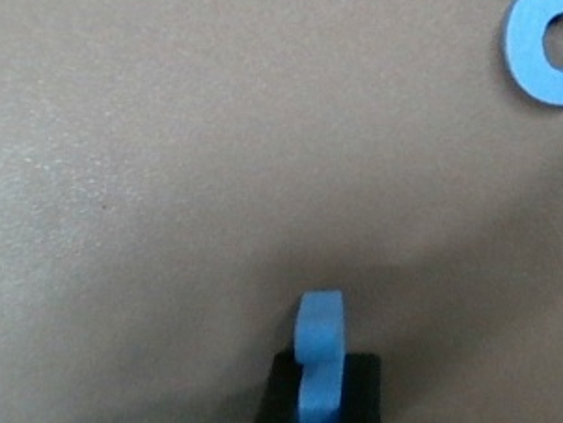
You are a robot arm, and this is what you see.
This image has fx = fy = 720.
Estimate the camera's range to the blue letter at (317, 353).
0.14 m
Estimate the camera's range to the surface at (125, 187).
0.16 m
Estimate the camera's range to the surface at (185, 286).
0.16 m
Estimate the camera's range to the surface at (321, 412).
0.14 m
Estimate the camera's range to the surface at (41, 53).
0.15 m
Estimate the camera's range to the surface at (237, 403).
0.17 m
